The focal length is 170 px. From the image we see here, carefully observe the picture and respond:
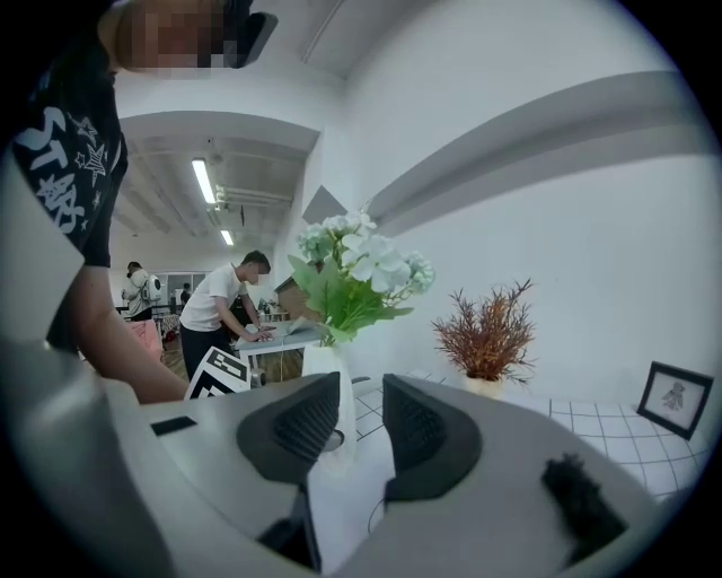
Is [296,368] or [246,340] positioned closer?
[246,340]

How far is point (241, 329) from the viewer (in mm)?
1016

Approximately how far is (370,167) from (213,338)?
1.707m

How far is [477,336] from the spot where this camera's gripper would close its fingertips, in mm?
301

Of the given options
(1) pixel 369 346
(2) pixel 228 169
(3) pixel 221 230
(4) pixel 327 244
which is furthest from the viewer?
(3) pixel 221 230

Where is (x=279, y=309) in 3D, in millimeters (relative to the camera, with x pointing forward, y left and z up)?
(3691, 1951, -505)

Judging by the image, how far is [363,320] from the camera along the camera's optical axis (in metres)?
0.180

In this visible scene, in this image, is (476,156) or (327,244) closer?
(327,244)

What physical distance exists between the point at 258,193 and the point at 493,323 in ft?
11.143

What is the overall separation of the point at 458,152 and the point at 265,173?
3172mm

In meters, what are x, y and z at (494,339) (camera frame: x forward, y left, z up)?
(0.272, -0.252, -0.098)

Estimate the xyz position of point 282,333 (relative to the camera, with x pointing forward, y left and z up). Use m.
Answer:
(1.277, 0.653, -0.368)

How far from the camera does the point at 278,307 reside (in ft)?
12.674

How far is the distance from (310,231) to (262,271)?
1.360m

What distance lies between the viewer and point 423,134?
470mm

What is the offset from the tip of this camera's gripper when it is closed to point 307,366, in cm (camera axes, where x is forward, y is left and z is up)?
(8.4, 6.1, -4.2)

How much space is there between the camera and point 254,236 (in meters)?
4.627

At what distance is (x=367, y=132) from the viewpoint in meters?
0.761

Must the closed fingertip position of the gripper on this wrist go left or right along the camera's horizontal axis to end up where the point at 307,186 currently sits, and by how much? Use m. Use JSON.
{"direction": "left", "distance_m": 0.381}

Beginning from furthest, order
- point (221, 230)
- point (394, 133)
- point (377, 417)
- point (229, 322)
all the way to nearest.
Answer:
point (221, 230)
point (229, 322)
point (394, 133)
point (377, 417)

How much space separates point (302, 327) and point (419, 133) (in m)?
1.524

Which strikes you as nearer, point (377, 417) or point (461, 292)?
point (377, 417)

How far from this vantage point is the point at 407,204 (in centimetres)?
76.6

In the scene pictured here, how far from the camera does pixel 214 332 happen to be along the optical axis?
115.1 centimetres

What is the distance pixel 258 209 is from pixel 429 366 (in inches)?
168.61

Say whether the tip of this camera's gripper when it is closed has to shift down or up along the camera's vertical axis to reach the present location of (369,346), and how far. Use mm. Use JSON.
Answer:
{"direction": "down", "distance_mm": 250}

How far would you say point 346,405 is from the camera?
0.639 feet
